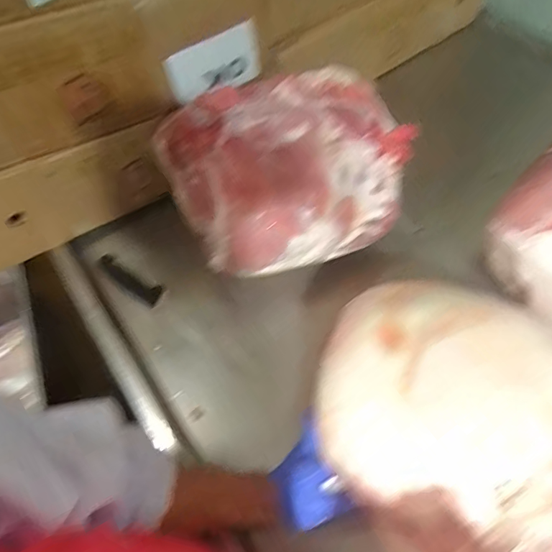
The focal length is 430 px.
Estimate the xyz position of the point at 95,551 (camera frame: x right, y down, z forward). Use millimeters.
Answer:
(-105, 160, 253)

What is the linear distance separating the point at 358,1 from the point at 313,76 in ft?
1.080

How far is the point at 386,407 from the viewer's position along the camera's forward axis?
1.230ft

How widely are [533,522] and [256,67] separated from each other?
709mm

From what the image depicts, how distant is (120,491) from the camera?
348mm

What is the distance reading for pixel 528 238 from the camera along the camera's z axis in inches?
20.69

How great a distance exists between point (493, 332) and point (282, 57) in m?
0.654

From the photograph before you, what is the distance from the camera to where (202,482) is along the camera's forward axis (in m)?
0.482

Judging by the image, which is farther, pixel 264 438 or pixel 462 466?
pixel 264 438

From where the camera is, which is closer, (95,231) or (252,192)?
(252,192)

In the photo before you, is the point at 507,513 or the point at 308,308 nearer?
the point at 507,513

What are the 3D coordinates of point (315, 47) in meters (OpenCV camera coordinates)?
(0.078, -0.452, 0.861)

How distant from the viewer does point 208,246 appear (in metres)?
0.653

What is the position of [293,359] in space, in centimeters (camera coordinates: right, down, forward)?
(2.8, 13.1, 68.9)

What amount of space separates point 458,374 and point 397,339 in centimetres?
6.3

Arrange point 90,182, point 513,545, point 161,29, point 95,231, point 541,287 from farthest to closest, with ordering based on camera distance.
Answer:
point 95,231
point 90,182
point 161,29
point 541,287
point 513,545

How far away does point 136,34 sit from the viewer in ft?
1.965

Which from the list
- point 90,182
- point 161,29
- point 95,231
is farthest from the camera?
point 95,231

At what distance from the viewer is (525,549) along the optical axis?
1.060 ft

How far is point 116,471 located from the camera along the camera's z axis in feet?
1.157

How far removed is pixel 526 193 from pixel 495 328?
229 millimetres

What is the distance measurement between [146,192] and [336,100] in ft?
1.216

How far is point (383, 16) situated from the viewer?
90.3cm
